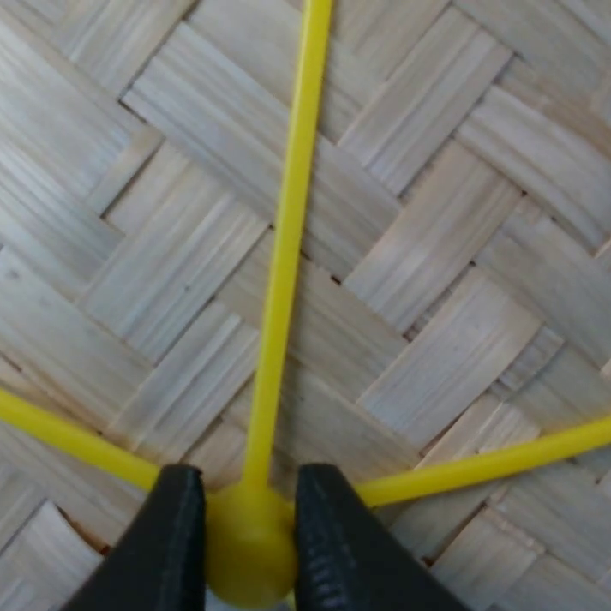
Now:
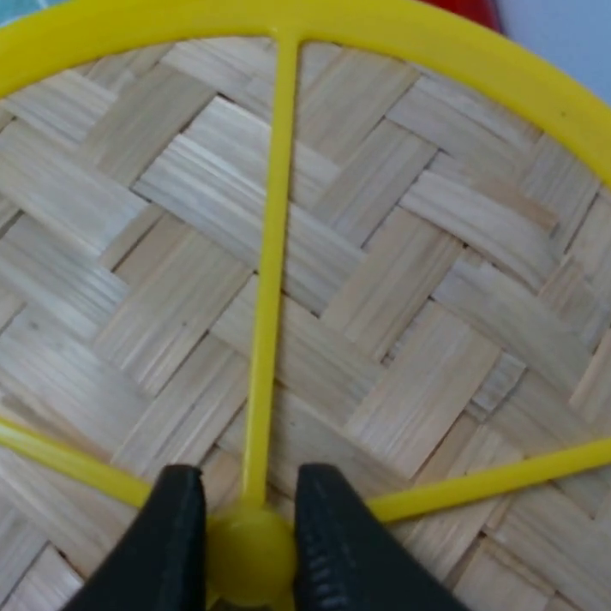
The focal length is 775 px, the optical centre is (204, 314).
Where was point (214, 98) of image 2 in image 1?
out of view
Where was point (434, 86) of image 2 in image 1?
out of view
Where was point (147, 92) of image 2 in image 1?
out of view
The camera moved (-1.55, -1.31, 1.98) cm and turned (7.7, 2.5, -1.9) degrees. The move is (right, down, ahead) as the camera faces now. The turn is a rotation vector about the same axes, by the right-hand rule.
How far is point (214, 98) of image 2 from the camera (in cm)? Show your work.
Match in image 1: out of view, so can't triangulate
Depth by eye ≈ 12.2 cm
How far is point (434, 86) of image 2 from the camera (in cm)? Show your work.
Match in image 1: out of view, so can't triangulate
Depth by eye ≈ 12.2 cm
